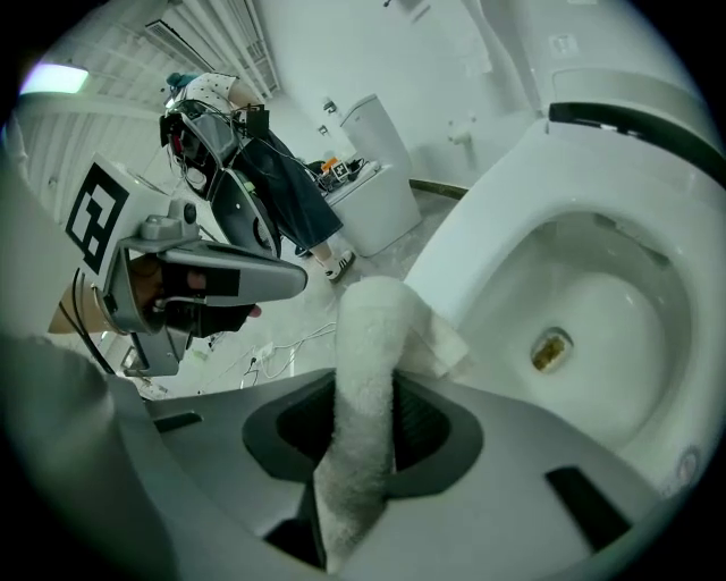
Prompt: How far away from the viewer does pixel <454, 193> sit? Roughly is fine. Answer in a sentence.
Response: The estimated depth of pixel <454, 193> from the camera is 36 inches.

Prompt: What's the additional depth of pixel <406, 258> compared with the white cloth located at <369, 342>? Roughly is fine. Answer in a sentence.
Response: The difference in camera distance, pixel <406, 258> minus the white cloth located at <369, 342>, is 30 inches.

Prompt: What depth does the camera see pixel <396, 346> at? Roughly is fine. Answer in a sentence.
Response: The camera's distance to pixel <396, 346> comes out to 4 inches.

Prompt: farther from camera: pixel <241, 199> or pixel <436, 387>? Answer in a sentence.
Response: When pixel <241, 199> and pixel <436, 387> are compared by camera distance, the farther is pixel <241, 199>.

